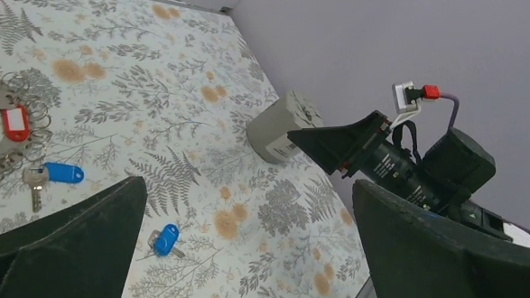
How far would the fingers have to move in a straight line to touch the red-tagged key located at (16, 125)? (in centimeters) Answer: 36.0 cm
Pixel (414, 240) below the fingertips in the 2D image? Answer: yes
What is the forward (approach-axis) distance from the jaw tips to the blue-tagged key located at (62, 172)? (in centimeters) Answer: 14.8 cm
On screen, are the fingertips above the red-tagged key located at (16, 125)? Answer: no
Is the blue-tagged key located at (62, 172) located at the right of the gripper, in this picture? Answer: no
